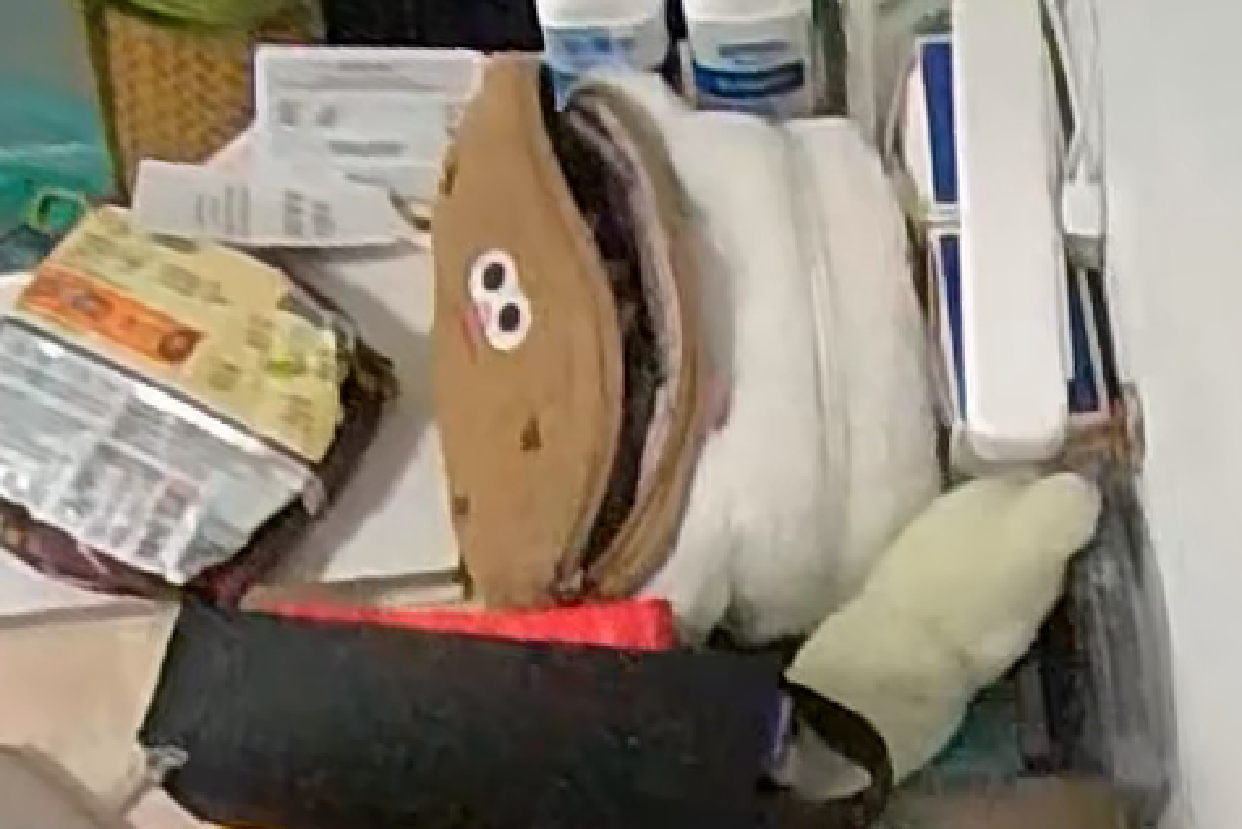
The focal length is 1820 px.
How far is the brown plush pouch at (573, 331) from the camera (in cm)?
64.6
